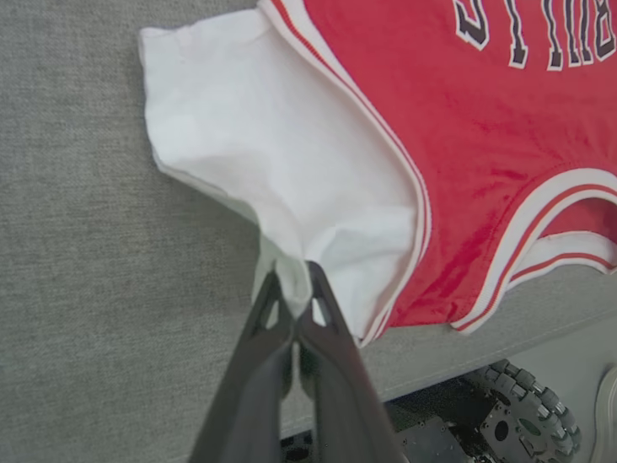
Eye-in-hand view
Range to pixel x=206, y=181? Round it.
about 14 cm

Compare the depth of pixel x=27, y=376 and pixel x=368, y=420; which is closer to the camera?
pixel x=368, y=420

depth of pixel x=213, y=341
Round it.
about 16 cm

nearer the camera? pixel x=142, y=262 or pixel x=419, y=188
pixel x=142, y=262

